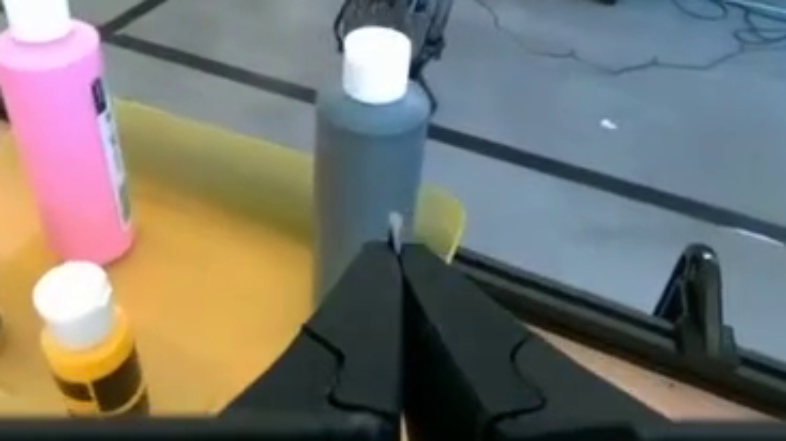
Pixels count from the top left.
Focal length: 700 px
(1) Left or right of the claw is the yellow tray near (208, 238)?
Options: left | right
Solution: left
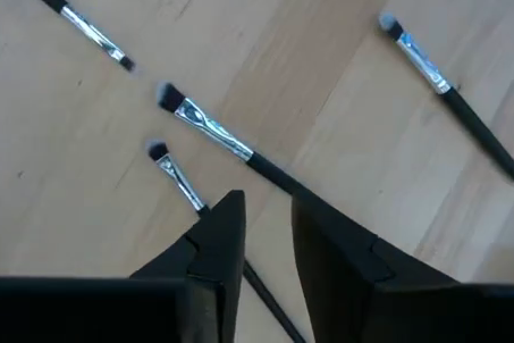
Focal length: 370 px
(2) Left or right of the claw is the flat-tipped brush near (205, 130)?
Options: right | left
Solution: left
